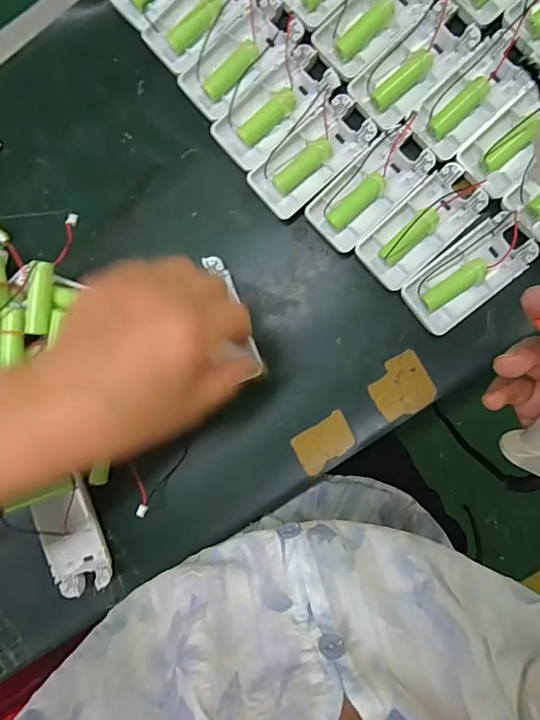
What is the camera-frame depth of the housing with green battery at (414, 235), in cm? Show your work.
Edge pixels: (380, 284), (481, 187)
True span parallel to the image plane ≈ 10.1 cm
Span in pixels = √((481 - 380)² + (284 - 187)²) = 140 px
Focal length ≈ 440 px
Depth = focal length × true span / span in pixels = 440 × 10.1 / 140 = 31.7 cm
